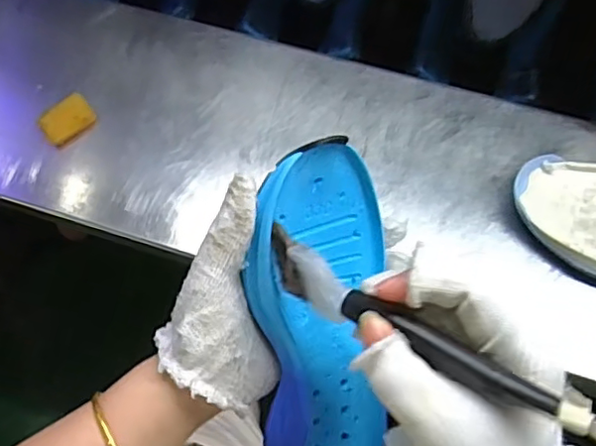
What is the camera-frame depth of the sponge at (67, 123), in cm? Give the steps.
Edges: (44, 136), (90, 104)
Real size across the line of sight: about 5.5 cm
Size in pixels = sqrt((90 - 44)^2 + (136 - 104)^2) = 56 px
Focal length: about 610 px
Depth = focal length * real size / size in pixels = 610 * 5.5 / 56 = 59.9 cm
